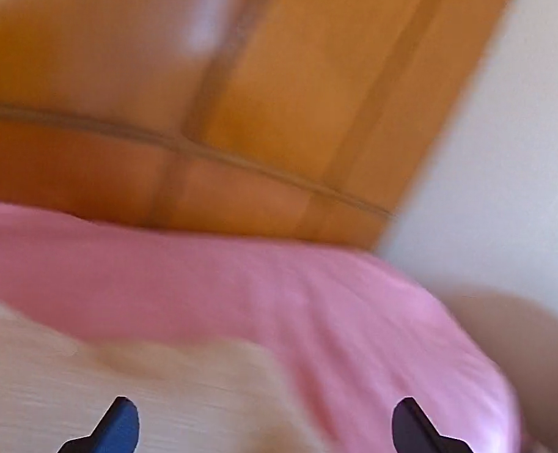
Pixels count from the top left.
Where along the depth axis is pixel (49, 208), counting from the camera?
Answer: 0.478 m
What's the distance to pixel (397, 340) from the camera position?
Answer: 0.622 m
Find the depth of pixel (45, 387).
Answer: 0.209 m
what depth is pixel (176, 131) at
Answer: 0.564 m
